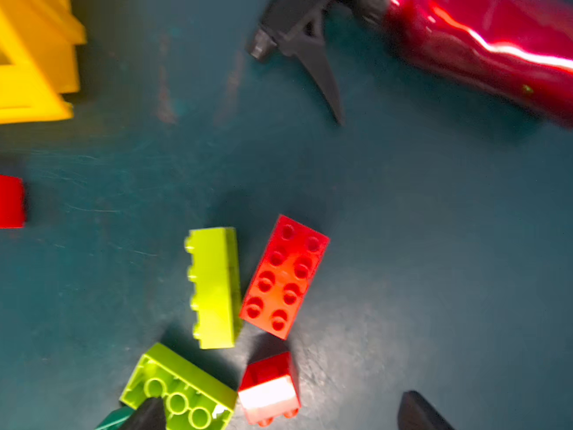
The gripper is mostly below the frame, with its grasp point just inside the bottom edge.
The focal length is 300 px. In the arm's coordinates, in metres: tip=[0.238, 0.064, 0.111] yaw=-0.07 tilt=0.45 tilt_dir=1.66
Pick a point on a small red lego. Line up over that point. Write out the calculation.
Small red lego: pixel (267, 376)
Going straight down, the gripper lands at: (277, 330)
Offset right in the picture ≈ -0.005 m
Offset up in the picture ≈ -0.024 m
Picture right, in the arm's axes = (cos(yaw), sin(yaw)) = (cos(-0.07), sin(-0.07)) = (0.998, -0.070)
Picture up, in the arm's axes = (-sin(yaw), cos(yaw)) = (0.070, 0.998)
Move = offset right × picture right + offset up × picture up = -0.005 × (0.998, -0.070) + (-0.024) × (0.070, 0.998) = (-0.007, -0.024) m
Target = tip + move = (0.238, 0.064) + (-0.007, -0.024) = (0.231, 0.040) m
Distance to move = √((-0.007)² + (-0.024)²) = 0.025 m
Lined up before moving (within 0.02 m)? 0.025 ≥ 0.02, so no
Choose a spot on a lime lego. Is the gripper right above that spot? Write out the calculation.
Lime lego: pixel (195, 392)
Going straight down, the gripper lands at: (277, 330)
Offset right in the picture ≈ -0.053 m
Offset up in the picture ≈ -0.041 m
Picture right, in the arm's axes = (cos(yaw), sin(yaw)) = (cos(-0.07), sin(-0.07)) = (0.998, -0.070)
Picture up, in the arm's axes = (-sin(yaw), cos(yaw)) = (0.070, 0.998)
Move = offset right × picture right + offset up × picture up = -0.053 × (0.998, -0.070) + (-0.041) × (0.070, 0.998) = (-0.056, -0.037) m
Target = tip + move = (0.238, 0.064) + (-0.056, -0.037) = (0.182, 0.027) m
Distance to move = √((-0.056)² + (-0.037)²) = 0.067 m
Lined up (within 0.02 m)? 0.067 ≥ 0.02, so no
